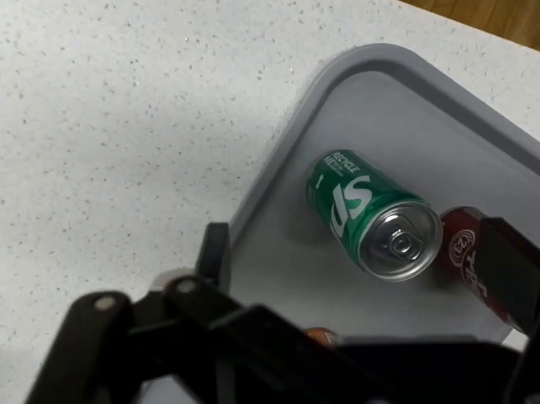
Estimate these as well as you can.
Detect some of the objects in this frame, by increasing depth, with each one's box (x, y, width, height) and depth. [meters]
green soda can: [306, 150, 136, 132], 0.267 m
dark red soda can: [435, 207, 78, 118], 0.363 m

